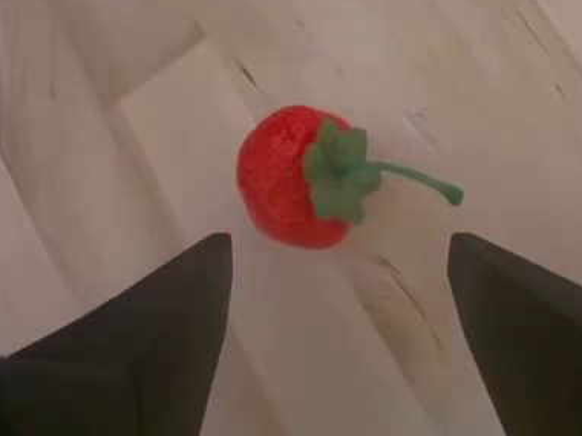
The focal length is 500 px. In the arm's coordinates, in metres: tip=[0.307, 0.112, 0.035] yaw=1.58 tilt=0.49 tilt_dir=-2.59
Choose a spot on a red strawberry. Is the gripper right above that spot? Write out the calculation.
Red strawberry: pixel (304, 175)
Where the gripper would land: (373, 231)
Gap right in the picture ≈ -0.013 m
Gap up in the picture ≈ 0.016 m
Picture right, in the arm's axes = (cos(yaw), sin(yaw)) = (cos(1.58), sin(1.58)) = (-0.009, 1.000)
Picture up, in the arm's axes = (-sin(yaw), cos(yaw)) = (-1.000, -0.009)
Move = gap right × picture right + gap up × picture up = -0.013 × (-0.009, 1.000) + 0.016 × (-1.000, -0.009) = (-0.016, -0.013) m
Goal = tip + move = (0.307, 0.112) + (-0.016, -0.013) = (0.291, 0.099) m
Length of the move = √((-0.016)² + (-0.013)²) = 0.021 m
Lined up (within 0.02 m)? 0.021 ≥ 0.02, so no
